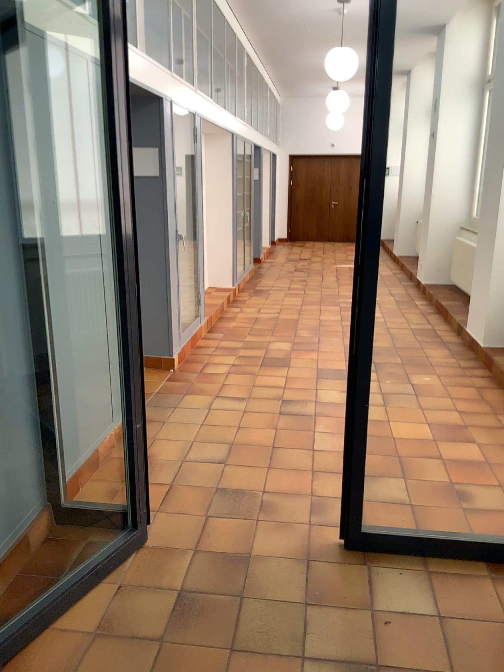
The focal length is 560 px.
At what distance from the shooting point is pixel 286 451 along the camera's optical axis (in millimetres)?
3299

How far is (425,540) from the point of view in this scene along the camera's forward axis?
93.8 inches

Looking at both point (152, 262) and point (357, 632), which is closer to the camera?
point (357, 632)

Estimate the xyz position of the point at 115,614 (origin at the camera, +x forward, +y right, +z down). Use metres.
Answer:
(2.06, -0.50, 1.06)

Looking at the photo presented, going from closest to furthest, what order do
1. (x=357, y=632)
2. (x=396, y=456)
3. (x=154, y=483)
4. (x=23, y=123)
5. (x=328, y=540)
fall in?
(x=357, y=632) → (x=23, y=123) → (x=328, y=540) → (x=154, y=483) → (x=396, y=456)

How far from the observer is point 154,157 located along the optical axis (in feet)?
14.7

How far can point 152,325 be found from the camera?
473cm

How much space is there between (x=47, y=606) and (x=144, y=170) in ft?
10.7

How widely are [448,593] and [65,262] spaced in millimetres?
2182

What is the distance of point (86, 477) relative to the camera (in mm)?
3027

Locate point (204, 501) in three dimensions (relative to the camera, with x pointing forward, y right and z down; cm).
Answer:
(280, -23, 87)

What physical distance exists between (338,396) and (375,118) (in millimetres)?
2447

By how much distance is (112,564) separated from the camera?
2328mm

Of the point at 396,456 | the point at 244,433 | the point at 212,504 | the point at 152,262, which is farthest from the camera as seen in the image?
the point at 152,262

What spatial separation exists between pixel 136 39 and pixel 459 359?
3.61m

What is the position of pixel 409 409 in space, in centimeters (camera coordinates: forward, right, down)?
(391, 111, 57)

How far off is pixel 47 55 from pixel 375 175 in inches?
61.5

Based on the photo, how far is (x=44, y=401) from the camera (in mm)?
2432

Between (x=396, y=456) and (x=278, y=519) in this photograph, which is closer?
(x=278, y=519)

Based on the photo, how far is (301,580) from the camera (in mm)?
2240

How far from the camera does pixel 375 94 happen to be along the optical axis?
195 cm

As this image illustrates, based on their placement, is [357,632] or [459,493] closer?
[357,632]

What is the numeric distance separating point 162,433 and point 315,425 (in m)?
0.98
